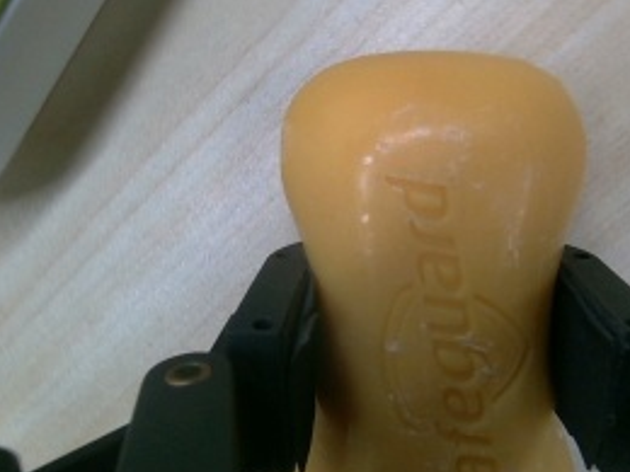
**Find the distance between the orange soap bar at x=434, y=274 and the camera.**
2.9 inches

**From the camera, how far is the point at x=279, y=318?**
2.9 inches

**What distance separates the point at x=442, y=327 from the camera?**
2.9 inches

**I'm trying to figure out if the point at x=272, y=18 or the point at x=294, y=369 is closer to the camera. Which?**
the point at x=294, y=369

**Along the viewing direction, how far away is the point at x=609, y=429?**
2.6 inches

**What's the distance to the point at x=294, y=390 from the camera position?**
2.9 inches

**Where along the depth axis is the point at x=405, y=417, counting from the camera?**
3.0 inches

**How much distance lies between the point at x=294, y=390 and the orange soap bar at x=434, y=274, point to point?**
1.0 inches

